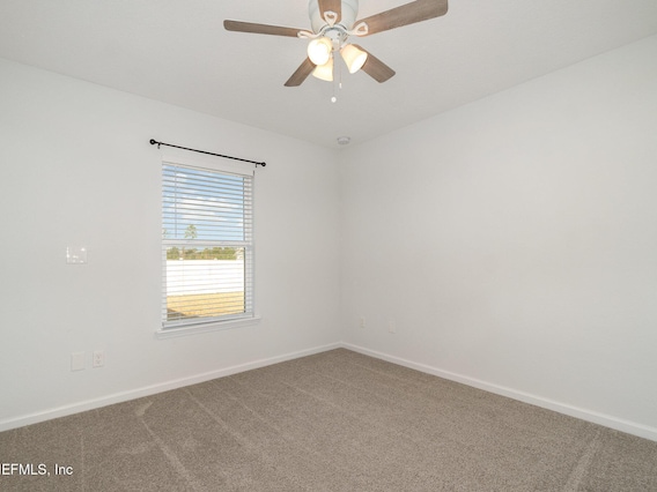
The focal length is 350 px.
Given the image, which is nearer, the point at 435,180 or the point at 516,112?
the point at 516,112

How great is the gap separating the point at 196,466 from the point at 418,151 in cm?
331

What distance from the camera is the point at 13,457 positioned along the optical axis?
197 cm

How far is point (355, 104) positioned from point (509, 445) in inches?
113

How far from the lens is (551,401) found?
272 cm

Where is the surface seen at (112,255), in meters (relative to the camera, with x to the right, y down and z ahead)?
(-1.78, 0.08, 2.77)

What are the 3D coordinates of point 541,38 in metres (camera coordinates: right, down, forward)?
(1.39, -1.36, 2.32)

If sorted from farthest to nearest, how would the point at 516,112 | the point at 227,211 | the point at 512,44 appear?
the point at 227,211, the point at 516,112, the point at 512,44

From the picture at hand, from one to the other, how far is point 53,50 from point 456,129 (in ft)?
10.8

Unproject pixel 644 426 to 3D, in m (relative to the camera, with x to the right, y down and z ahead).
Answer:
(2.05, 1.18, 2.33)

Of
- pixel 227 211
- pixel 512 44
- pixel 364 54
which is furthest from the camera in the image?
pixel 227 211

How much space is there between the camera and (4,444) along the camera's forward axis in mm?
2109

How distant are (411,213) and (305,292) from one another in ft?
5.04

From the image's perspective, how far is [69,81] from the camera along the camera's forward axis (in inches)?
102

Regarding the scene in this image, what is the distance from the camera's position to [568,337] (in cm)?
266

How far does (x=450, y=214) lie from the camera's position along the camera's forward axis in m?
3.41

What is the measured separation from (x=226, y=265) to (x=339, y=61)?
217cm

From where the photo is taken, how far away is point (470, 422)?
2.51 meters

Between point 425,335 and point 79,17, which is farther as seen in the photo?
point 425,335

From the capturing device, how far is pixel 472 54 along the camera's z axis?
8.13ft

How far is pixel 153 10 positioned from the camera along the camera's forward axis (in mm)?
1961

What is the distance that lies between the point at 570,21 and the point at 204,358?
3.79 m

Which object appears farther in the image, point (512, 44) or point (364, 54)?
point (512, 44)
